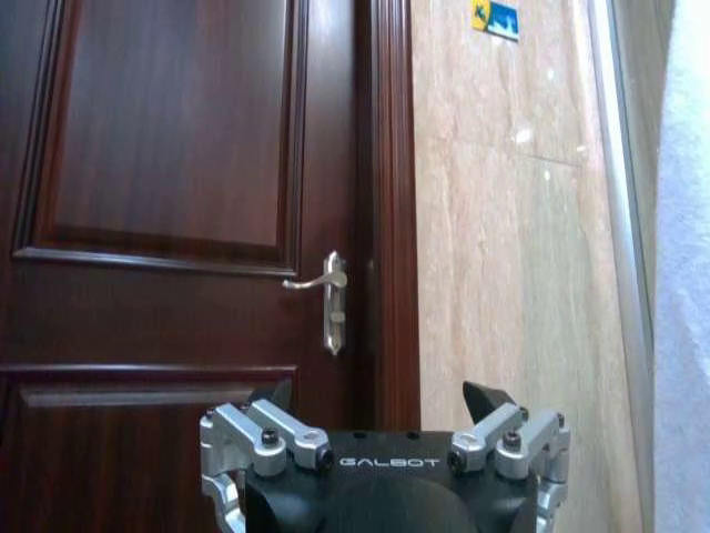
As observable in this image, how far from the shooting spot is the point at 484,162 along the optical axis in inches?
29.02

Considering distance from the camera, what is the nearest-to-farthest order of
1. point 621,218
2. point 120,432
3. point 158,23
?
point 120,432 → point 158,23 → point 621,218

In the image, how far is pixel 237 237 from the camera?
0.66 m

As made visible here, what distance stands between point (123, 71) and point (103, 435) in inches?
18.51

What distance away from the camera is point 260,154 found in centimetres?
69.9

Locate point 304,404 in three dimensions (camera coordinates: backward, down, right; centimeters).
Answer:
(-65.2, 18.3, -10.3)

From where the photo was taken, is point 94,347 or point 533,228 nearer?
point 94,347

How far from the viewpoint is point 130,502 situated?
55.6 cm

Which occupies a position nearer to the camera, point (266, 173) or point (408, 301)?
point (408, 301)

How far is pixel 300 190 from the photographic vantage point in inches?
28.02

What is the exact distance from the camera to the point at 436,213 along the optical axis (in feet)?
2.24

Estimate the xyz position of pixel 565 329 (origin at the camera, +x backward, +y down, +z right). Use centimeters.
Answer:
(-73.2, 9.1, 41.2)

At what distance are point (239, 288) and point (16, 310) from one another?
32.4 cm

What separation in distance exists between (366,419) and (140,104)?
0.58 m

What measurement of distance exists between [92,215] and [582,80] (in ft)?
3.44

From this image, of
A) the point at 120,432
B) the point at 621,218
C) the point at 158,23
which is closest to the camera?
the point at 120,432

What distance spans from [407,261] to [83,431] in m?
0.55

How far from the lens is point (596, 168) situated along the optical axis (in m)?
0.83

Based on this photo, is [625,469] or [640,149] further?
[640,149]

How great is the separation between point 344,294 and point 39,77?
58.6cm

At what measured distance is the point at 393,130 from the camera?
0.67 meters

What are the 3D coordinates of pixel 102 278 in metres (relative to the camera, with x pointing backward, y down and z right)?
(-0.588, 0.011, -0.425)

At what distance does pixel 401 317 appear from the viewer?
60.8 centimetres
